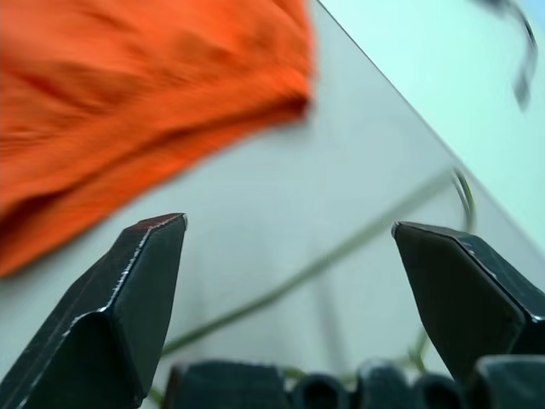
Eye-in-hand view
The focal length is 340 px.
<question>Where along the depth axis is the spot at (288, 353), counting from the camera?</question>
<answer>~174 millimetres.</answer>
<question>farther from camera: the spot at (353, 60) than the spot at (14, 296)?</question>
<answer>Yes.</answer>
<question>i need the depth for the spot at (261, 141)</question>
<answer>~226 millimetres.</answer>
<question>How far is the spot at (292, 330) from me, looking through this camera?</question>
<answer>~180 millimetres.</answer>
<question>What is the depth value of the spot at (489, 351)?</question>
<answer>~63 millimetres.</answer>
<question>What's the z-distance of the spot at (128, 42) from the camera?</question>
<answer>~201 millimetres.</answer>
